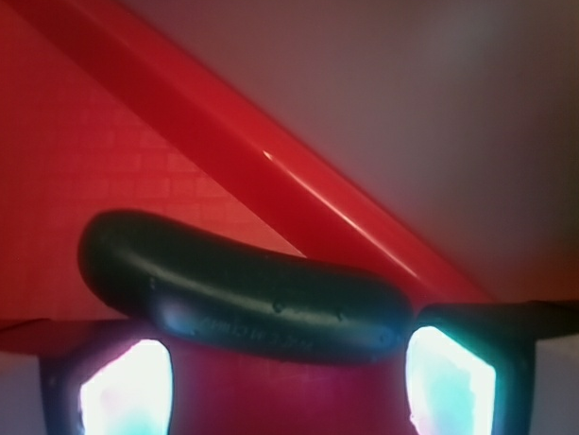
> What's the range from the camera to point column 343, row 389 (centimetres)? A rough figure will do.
8 cm.
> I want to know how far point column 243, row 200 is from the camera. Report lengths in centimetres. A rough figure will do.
9 cm.
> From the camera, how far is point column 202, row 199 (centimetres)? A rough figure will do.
9 cm.
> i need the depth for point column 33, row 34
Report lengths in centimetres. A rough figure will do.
9 cm.
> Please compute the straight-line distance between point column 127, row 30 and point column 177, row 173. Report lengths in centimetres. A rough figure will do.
4 cm.
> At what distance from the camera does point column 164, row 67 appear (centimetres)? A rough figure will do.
8 cm.
